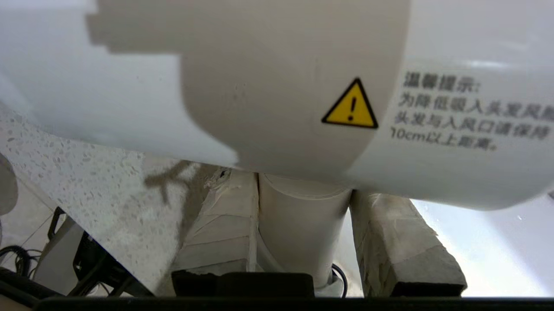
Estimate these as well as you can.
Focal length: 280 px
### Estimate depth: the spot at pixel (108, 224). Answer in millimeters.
222 millimeters

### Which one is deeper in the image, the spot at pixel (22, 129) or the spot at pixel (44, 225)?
The spot at pixel (44, 225)

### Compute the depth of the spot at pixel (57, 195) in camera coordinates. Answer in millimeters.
215 millimeters

